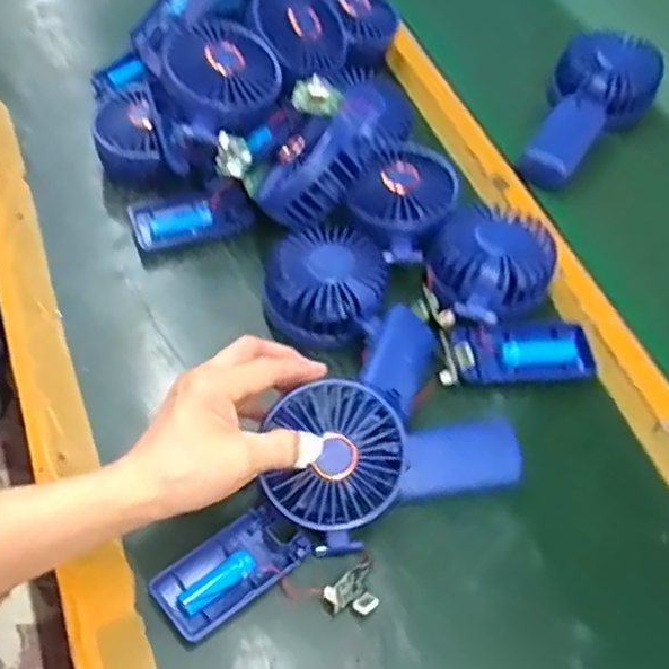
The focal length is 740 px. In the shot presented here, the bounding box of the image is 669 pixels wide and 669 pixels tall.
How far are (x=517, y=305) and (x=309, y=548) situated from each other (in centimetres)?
23.6

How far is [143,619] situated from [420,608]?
0.163m

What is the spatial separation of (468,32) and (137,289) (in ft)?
2.201

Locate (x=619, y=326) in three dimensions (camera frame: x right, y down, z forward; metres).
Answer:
(0.201, -0.001, 0.580)

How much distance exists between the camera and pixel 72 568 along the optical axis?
41.2cm

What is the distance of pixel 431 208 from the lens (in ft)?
1.923

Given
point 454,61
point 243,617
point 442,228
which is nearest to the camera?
point 243,617

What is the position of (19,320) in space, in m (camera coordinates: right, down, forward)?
(-0.234, -0.011, 0.529)

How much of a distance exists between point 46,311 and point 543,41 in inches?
30.95

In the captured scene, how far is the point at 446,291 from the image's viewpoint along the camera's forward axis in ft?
1.852

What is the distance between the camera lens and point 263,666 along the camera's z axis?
15.49 inches

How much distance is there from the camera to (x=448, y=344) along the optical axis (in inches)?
20.72

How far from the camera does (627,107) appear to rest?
741 millimetres

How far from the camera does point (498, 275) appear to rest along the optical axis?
21.43 inches

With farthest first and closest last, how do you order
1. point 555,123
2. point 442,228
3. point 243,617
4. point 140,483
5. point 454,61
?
1. point 454,61
2. point 555,123
3. point 442,228
4. point 243,617
5. point 140,483

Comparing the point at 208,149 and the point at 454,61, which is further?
the point at 454,61

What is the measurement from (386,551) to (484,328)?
182 millimetres

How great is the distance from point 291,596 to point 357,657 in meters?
0.050

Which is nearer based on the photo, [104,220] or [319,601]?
[319,601]

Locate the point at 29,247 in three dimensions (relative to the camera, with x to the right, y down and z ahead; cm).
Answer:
(-24.0, -6.8, 56.9)

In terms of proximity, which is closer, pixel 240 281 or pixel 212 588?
pixel 212 588

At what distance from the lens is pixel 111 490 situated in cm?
36.1

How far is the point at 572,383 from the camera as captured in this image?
1.787ft
